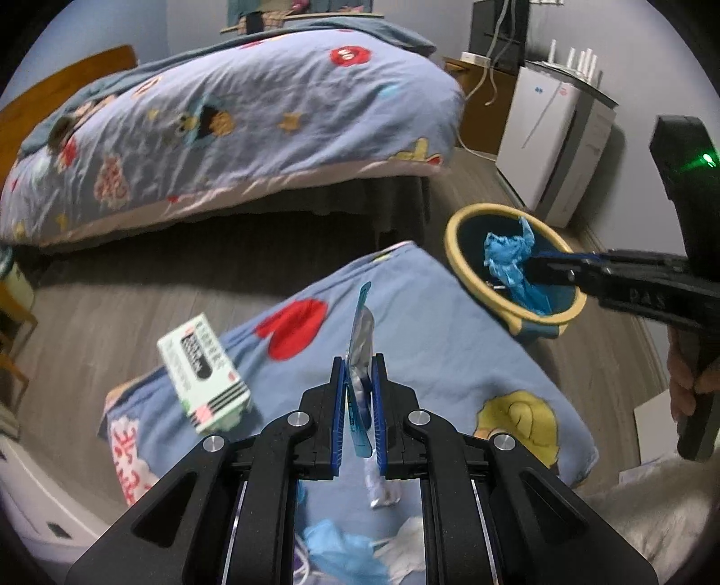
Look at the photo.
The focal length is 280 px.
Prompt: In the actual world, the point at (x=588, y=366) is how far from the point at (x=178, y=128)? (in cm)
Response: 113.6cm

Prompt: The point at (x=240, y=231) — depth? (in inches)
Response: 30.3in

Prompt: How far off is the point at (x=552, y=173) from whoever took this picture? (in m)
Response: 0.710m

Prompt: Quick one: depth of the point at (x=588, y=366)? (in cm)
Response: 53.4cm

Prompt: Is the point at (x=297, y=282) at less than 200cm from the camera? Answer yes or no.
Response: yes

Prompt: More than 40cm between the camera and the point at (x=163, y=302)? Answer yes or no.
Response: yes

